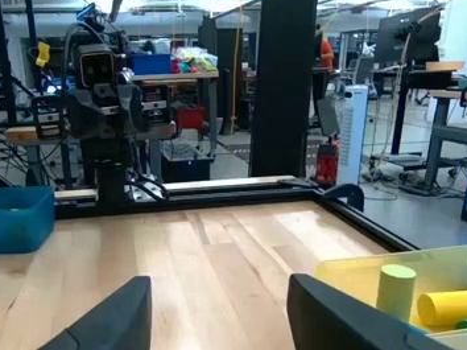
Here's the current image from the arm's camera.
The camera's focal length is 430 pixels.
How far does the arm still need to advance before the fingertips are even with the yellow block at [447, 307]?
25.3 centimetres
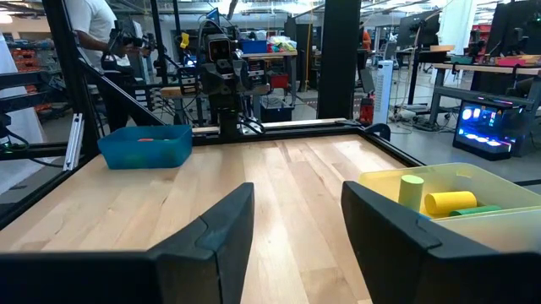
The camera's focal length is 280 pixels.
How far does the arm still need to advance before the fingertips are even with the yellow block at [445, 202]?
25.3 centimetres
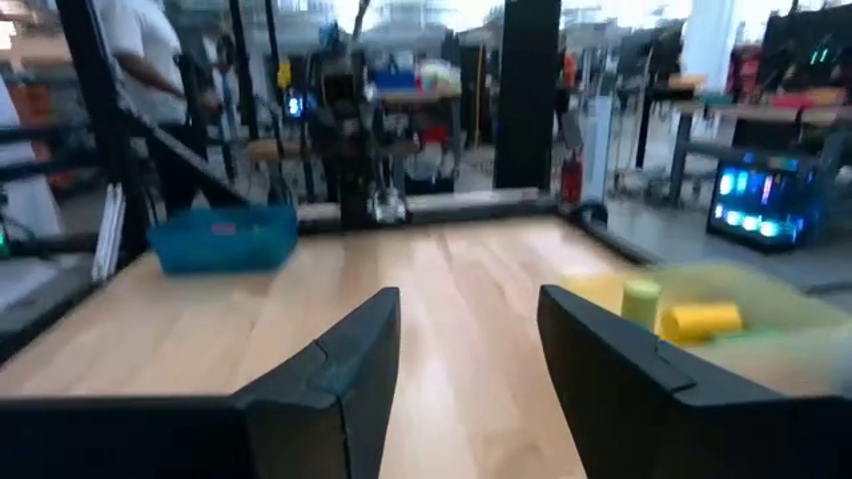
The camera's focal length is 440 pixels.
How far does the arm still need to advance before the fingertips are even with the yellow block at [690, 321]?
25.5 centimetres
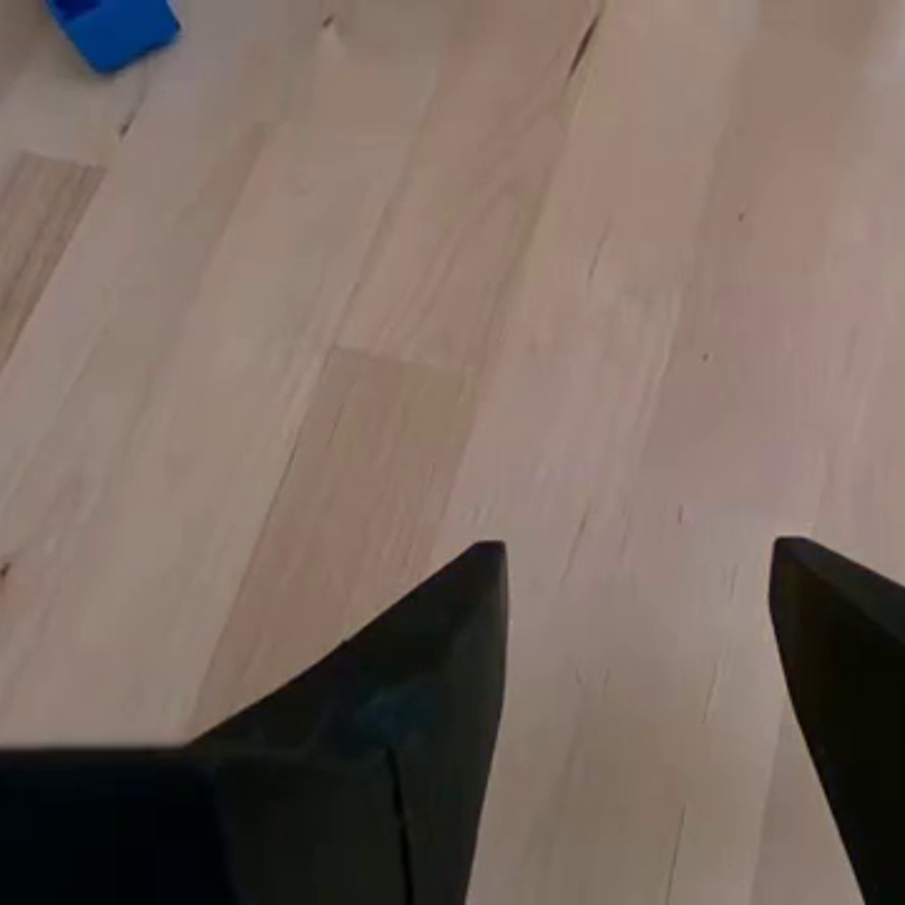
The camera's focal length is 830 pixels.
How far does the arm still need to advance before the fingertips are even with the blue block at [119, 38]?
19.5 centimetres
